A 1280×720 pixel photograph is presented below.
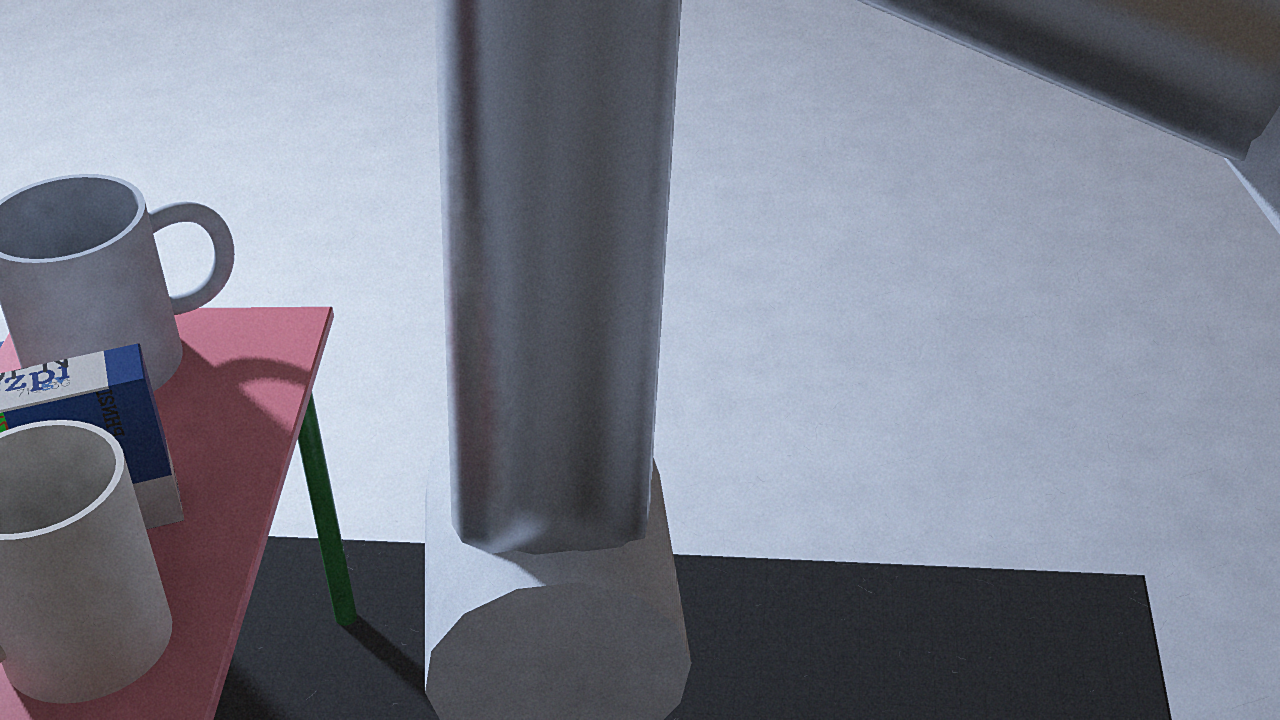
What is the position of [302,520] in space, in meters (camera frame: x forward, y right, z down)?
(2.011, -0.403, 0.192)

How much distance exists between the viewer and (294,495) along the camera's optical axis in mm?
2047

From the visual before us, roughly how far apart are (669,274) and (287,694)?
59.87 inches

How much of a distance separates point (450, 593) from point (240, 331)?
0.841 ft

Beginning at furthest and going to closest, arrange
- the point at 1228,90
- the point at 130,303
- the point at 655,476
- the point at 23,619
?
the point at 130,303 > the point at 655,476 > the point at 23,619 > the point at 1228,90

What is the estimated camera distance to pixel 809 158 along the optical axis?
2625 millimetres

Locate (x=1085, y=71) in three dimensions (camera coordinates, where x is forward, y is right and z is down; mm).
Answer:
(519, 137, -89)

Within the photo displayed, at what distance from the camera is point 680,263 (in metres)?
2.410

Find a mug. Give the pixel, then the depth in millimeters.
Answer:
[100, 278], 763 millimeters

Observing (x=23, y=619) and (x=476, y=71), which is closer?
(x=476, y=71)

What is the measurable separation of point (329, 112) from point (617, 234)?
2.321 metres

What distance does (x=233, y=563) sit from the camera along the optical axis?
0.716 metres

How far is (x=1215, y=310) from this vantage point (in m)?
2.275

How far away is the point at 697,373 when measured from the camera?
2.208 metres

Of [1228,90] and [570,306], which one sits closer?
[1228,90]

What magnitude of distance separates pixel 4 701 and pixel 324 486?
0.257 m

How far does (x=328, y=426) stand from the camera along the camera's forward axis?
7.051 feet

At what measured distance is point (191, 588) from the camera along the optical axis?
0.705 meters
